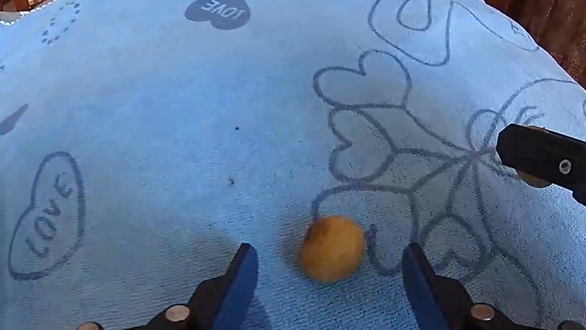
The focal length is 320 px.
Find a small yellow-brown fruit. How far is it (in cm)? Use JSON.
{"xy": [331, 255], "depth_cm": 11.8}
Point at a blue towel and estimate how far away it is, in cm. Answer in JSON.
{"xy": [174, 79], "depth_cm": 19.8}
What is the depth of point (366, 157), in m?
0.173
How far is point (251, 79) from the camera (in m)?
0.203
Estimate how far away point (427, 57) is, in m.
0.242
